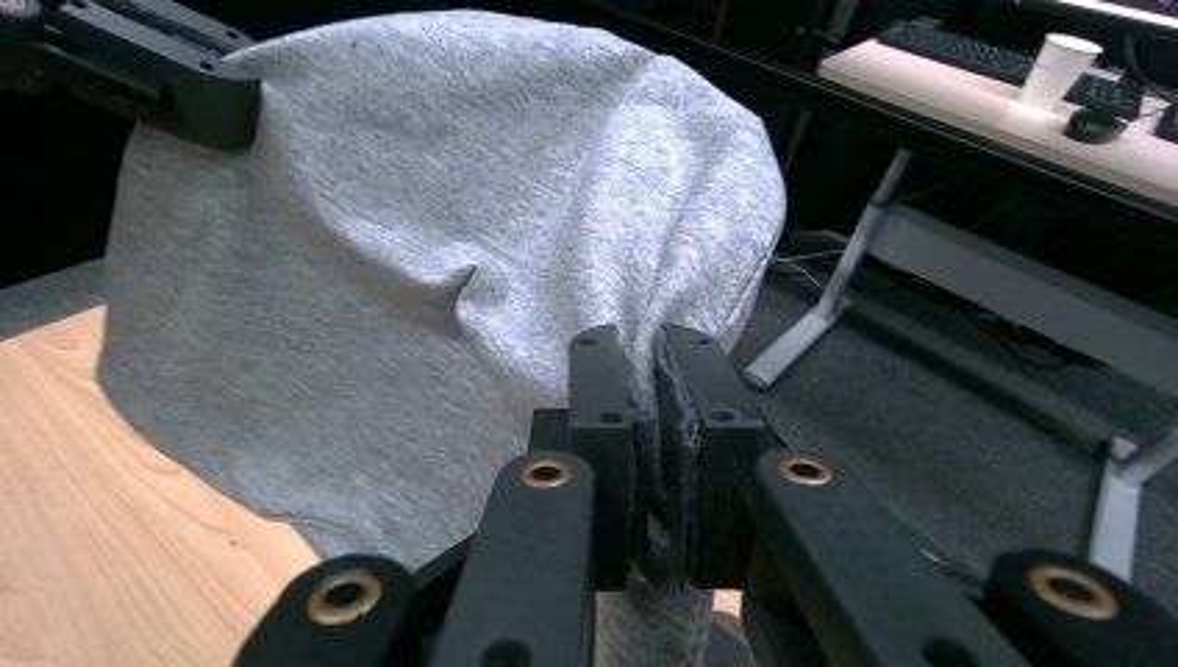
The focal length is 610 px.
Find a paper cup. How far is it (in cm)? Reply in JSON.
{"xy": [1059, 68], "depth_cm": 92.8}
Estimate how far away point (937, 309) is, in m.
1.82
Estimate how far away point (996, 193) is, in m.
1.56
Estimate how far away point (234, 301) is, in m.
0.19
